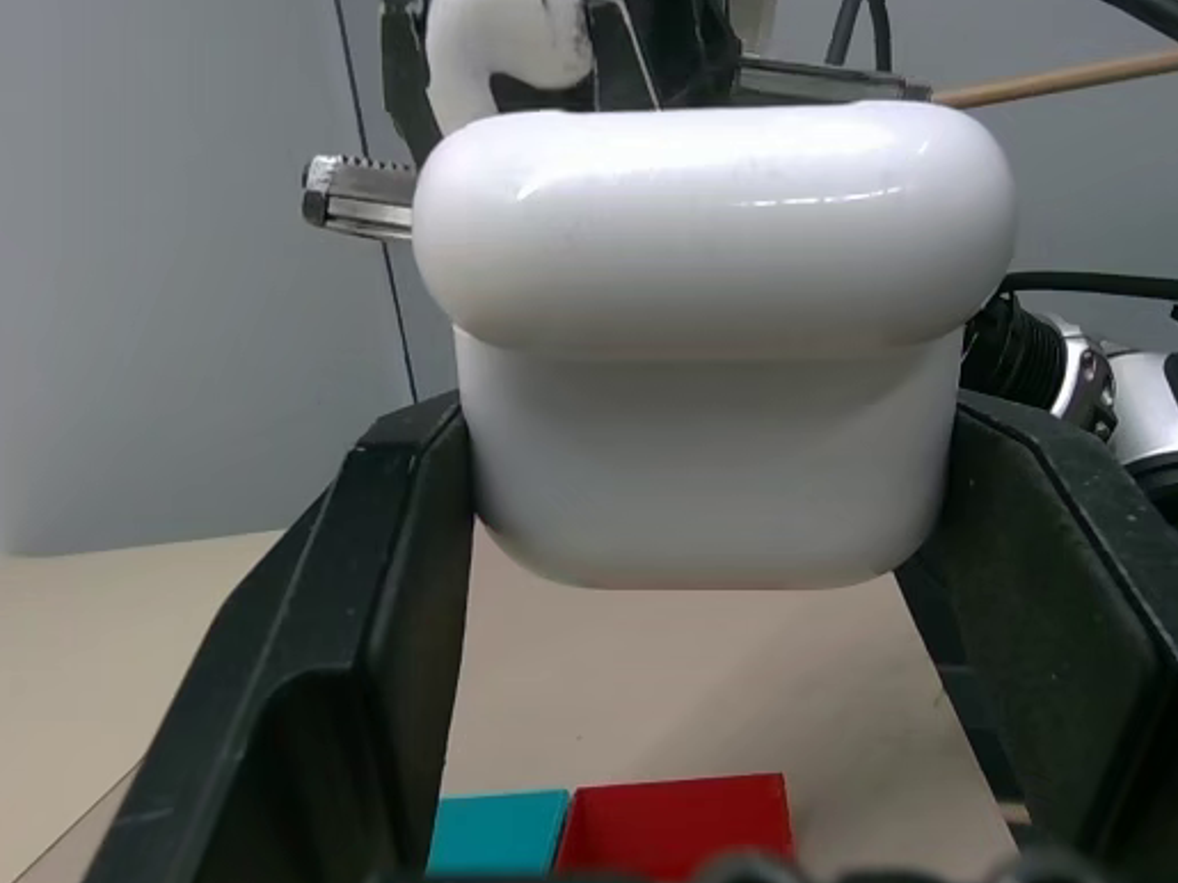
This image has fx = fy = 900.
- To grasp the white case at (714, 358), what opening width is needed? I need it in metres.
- 0.05 metres
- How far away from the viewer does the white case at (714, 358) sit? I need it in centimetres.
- 8 centimetres
